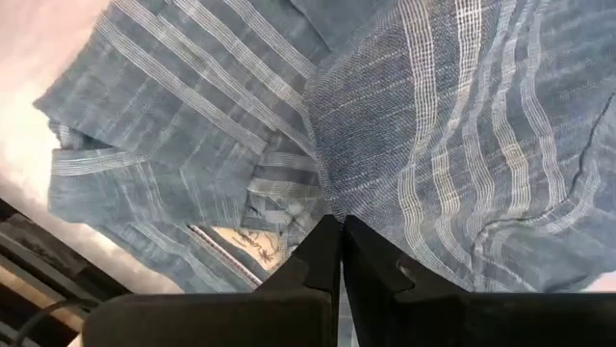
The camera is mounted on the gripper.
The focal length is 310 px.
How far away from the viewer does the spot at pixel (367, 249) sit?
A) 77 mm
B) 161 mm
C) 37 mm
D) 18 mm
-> A)
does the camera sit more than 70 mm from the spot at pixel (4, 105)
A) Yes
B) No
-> A)
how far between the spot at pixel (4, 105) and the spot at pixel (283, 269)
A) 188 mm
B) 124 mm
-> A)
